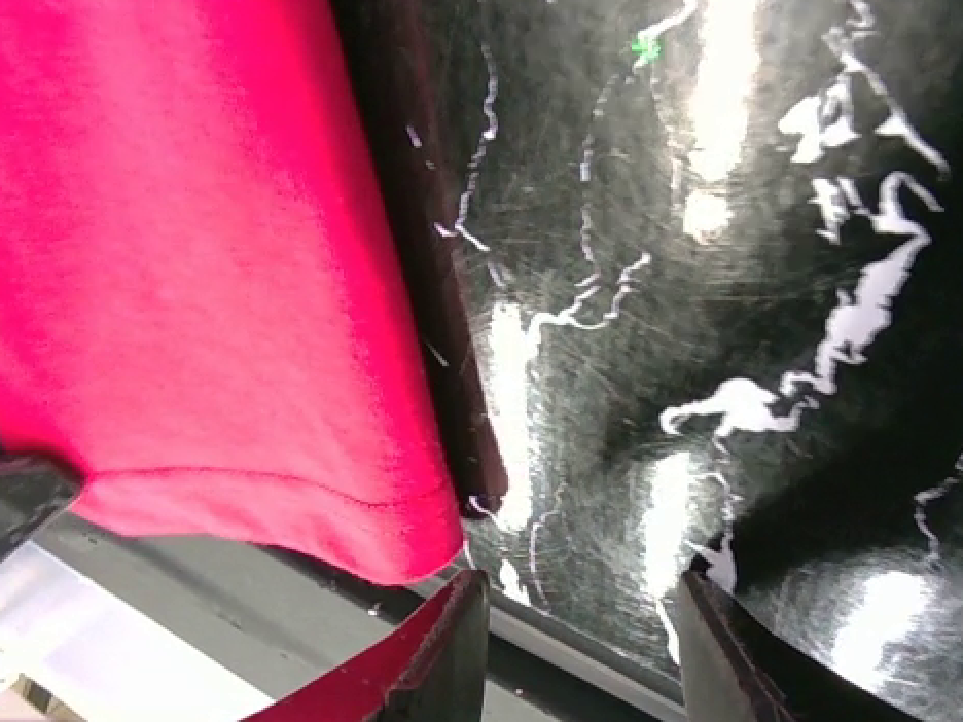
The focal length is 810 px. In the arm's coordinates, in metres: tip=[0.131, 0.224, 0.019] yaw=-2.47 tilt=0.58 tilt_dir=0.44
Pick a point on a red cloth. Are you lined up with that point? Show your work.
Red cloth: at (163, 291)
Spot straight below the gripper: (612, 550)
Error right in the picture ≈ -0.082 m
Error up in the picture ≈ 0.043 m
Picture right, in the arm's axes = (cos(yaw), sin(yaw)) = (cos(-2.47), sin(-2.47)) = (-0.783, -0.622)
Picture up, in the arm's axes = (-sin(yaw), cos(yaw)) = (0.622, -0.783)
Move = error right × picture right + error up × picture up = -0.082 × (-0.783, -0.622) + 0.043 × (0.622, -0.783) = (0.091, 0.017) m
Target = tip + move = (0.131, 0.224) + (0.091, 0.017) = (0.222, 0.241) m
Distance to move = √(0.091² + 0.017²) = 0.093 m
Lined up (within 0.02 m)? 0.093 ≥ 0.02, so no
